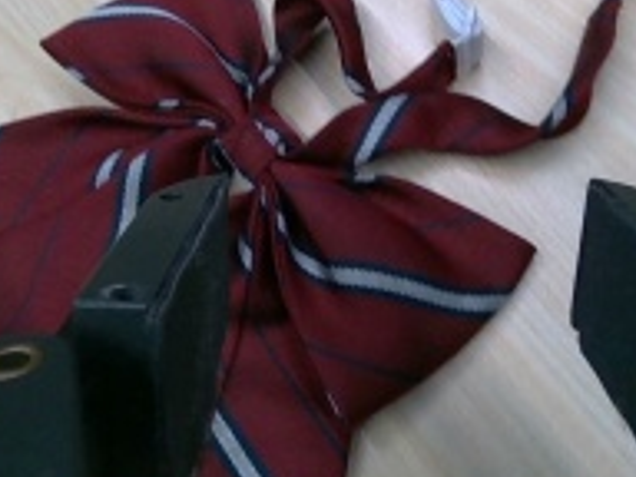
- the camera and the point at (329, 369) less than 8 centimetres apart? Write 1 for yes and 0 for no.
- 0
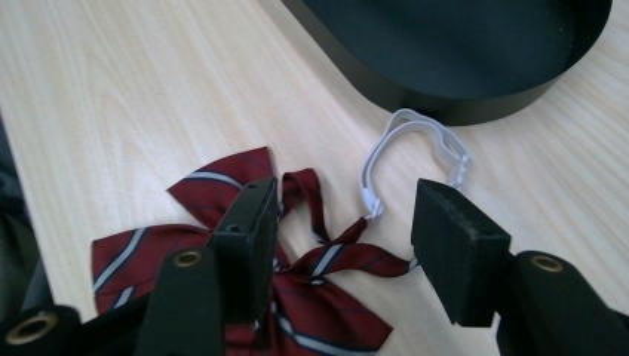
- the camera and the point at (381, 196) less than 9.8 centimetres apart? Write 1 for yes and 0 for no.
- 0
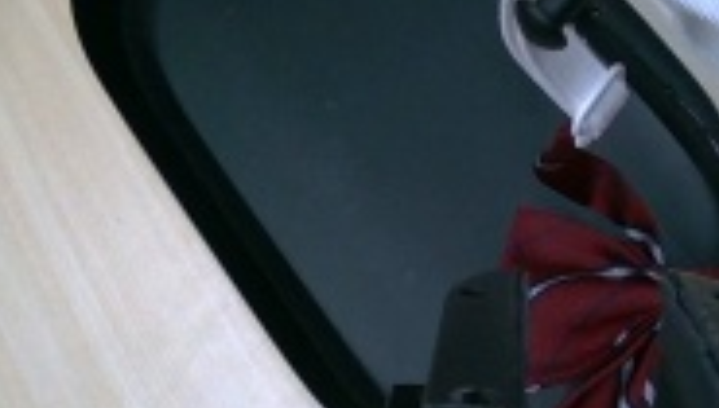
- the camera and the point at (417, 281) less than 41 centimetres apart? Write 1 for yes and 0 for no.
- 1
